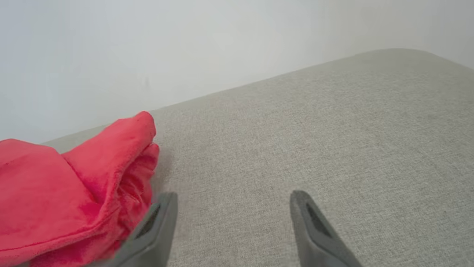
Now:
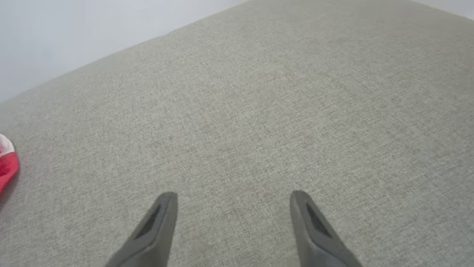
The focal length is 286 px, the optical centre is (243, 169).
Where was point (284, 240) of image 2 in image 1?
out of view
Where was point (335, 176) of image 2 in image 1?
[427, 250]
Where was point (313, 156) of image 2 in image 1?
[406, 228]
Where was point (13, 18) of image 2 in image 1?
[127, 54]
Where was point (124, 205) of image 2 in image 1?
[234, 242]
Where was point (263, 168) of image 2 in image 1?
[359, 230]
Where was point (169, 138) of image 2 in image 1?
[271, 187]
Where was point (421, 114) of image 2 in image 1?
out of view
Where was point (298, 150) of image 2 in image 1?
[392, 219]
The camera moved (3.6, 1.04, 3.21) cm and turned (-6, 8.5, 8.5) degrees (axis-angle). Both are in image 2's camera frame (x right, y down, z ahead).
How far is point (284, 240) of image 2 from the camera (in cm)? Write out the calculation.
Match in image 1: out of view, so can't triangulate
Estimated depth ≈ 12.5 cm
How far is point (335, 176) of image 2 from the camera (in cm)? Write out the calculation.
Match in image 1: (427, 250)
Lens distortion: small
Corrected for the turn = (427, 250) rotated by (6, -8.5, -8.5) degrees = (376, 191)
Parallax in x = 376 − 335 = 41 px
Pixels from centre = 376 − 243 = 133 px
Depth = (focal length × move right − pixels from centre × move ahead) / parallax = (286 × 3.6 − 133 × 3.21) / 41 = (1029.6 − 426.93) / 41 = 602.67 / 41 = 14.7 cm
